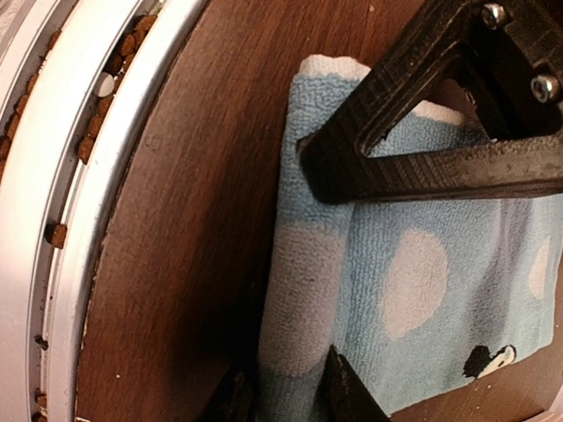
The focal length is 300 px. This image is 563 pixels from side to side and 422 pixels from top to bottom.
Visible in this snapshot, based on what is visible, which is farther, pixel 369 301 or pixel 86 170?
pixel 369 301

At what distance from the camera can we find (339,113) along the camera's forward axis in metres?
0.070

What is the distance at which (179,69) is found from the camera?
83 millimetres

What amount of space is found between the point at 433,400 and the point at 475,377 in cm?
3.5

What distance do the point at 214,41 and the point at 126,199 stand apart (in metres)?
0.058

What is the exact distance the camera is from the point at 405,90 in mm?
63

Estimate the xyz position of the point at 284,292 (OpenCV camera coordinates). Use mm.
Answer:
(0, 22, 78)

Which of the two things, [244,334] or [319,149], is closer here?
[319,149]

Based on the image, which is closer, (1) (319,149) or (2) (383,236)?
(1) (319,149)

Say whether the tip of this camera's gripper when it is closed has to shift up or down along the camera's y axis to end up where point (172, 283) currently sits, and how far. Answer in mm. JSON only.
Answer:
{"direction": "up", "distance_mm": 31}

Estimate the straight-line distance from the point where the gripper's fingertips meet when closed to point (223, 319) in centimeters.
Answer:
2.9

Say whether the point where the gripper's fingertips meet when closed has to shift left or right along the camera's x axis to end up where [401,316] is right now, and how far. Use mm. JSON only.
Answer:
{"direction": "right", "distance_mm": 44}

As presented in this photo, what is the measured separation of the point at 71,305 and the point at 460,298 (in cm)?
15.7

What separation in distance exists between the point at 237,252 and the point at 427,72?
0.253ft

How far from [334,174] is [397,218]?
0.138 feet

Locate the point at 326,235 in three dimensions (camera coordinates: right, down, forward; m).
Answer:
(0.011, 0.007, 0.078)

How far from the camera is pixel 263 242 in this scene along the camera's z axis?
98mm

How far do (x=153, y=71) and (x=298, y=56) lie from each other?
49 mm

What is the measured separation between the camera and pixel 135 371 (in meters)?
0.087

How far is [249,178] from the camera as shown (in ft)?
0.310

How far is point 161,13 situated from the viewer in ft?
0.256

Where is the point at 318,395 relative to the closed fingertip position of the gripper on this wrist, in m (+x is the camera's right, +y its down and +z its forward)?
(0.009, 0.004, -0.011)

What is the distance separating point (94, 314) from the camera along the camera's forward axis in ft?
0.266

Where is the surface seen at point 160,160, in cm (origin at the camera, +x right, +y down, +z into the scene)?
(-3.8, -1.5, 8.5)

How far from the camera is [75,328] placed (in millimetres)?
79
